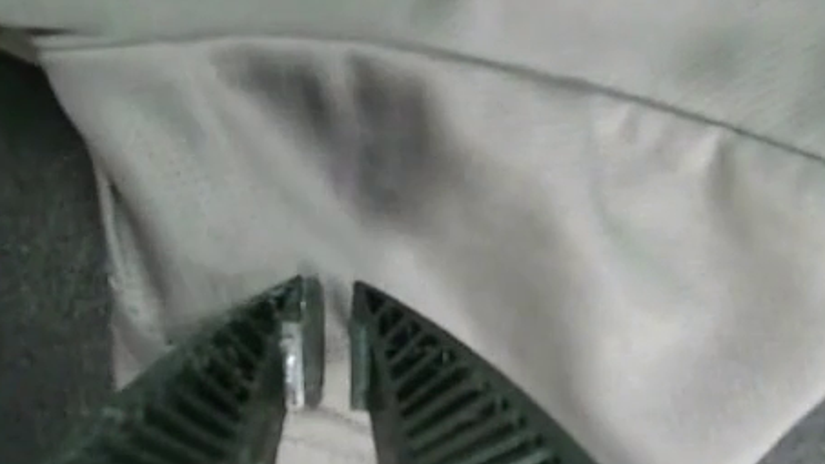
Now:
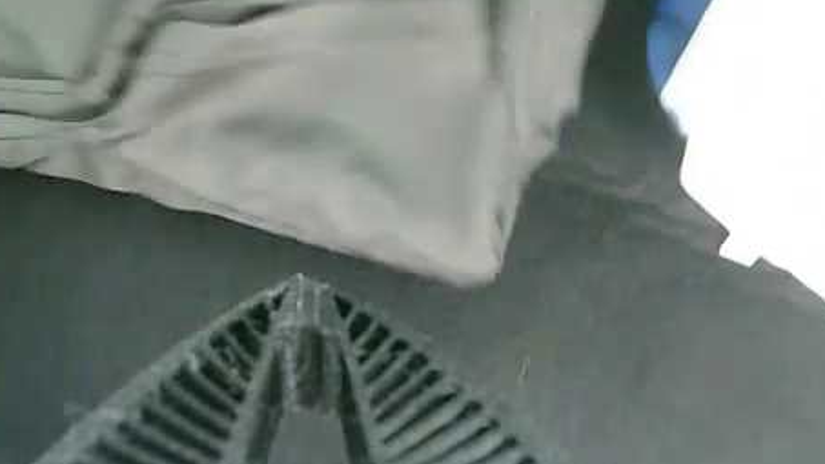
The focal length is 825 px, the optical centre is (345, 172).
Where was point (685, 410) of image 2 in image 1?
out of view
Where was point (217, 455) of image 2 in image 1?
on the gripper
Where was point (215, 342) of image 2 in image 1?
on the gripper
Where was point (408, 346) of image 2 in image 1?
on the gripper
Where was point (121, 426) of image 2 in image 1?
on the gripper
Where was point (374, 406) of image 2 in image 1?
on the gripper
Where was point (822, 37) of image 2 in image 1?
out of view
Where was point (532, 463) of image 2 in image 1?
on the gripper
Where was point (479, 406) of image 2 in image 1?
on the gripper
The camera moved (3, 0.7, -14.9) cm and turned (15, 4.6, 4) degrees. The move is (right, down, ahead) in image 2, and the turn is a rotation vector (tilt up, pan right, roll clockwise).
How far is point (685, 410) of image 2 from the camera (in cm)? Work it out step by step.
In image 1: out of view, so can't triangulate
Depth by eye ≈ 30.4 cm
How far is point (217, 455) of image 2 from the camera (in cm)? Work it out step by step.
In image 1: it moves with the camera, so can't triangulate
Depth by eye ≈ 9.2 cm
